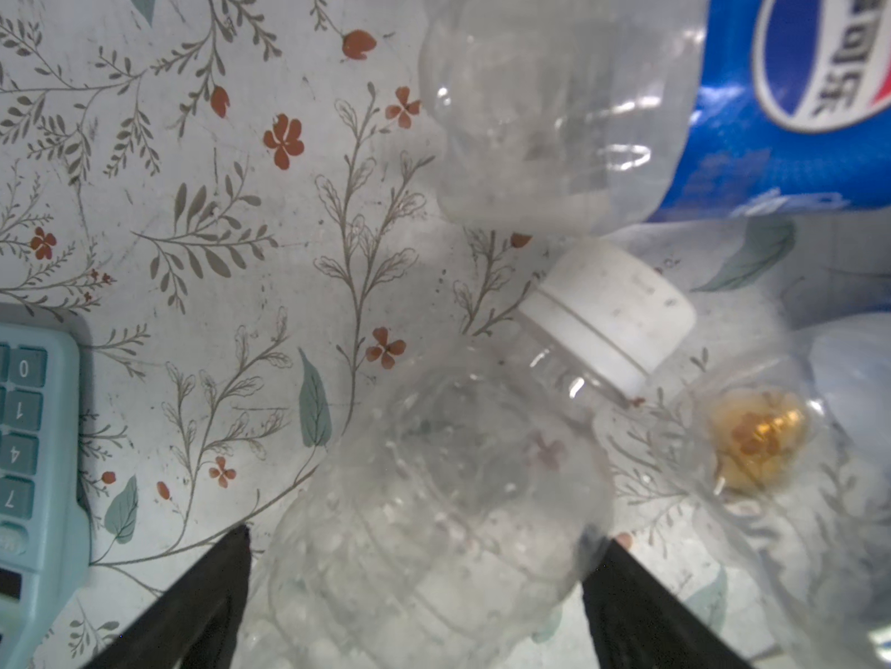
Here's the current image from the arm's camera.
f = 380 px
Would the blue label @ (819, 117) be cut away before the middle if you cropped the photo bit by bit from its left side?
Answer: no
Which direction in the picture, left or right, would the blue label @ (819, 117) travel if it were pushed directly toward the gripper?
Answer: left
